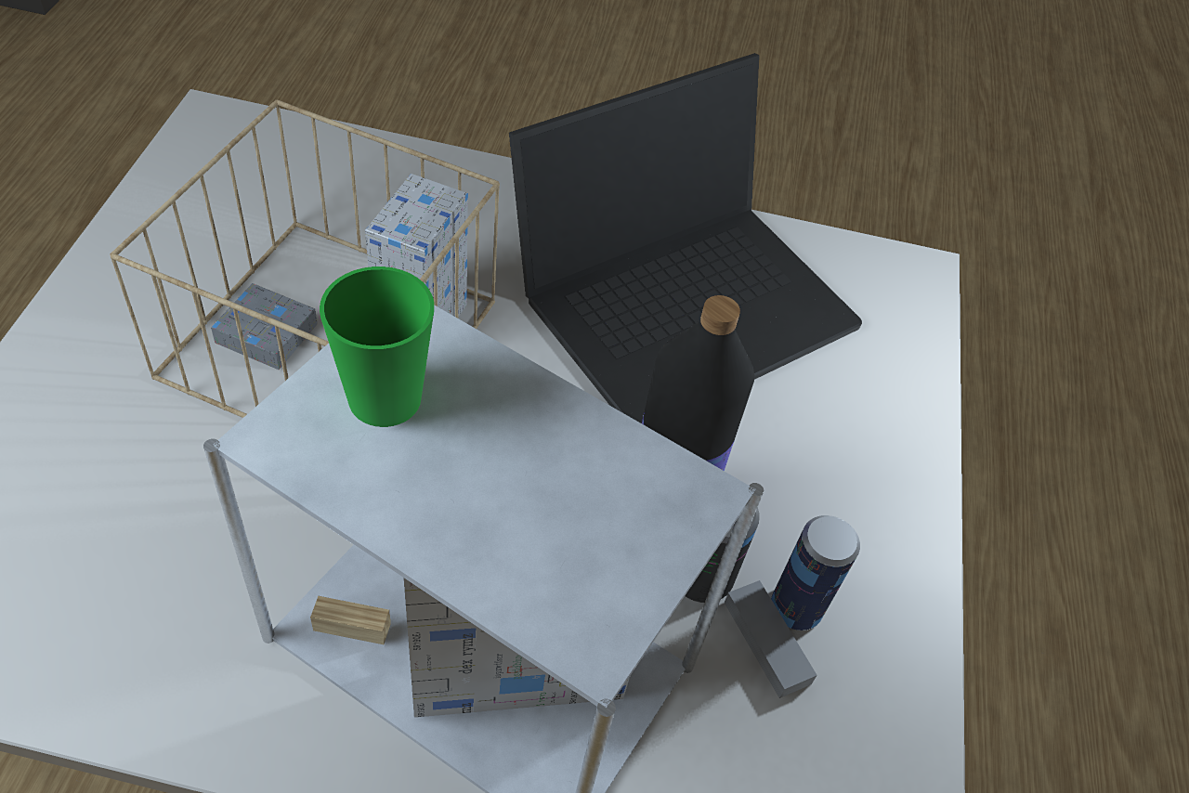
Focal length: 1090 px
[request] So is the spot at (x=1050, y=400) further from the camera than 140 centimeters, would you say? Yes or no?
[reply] yes
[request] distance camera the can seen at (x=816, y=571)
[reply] About 97.9 centimeters.
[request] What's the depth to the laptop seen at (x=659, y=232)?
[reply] Somewhere near 135.8 centimeters.
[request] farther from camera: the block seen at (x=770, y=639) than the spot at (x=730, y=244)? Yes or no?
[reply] no
